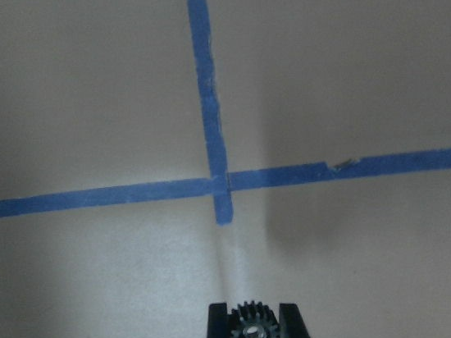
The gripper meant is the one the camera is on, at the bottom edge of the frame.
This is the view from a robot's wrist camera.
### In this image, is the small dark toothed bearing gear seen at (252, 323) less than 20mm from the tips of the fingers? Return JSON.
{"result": true}

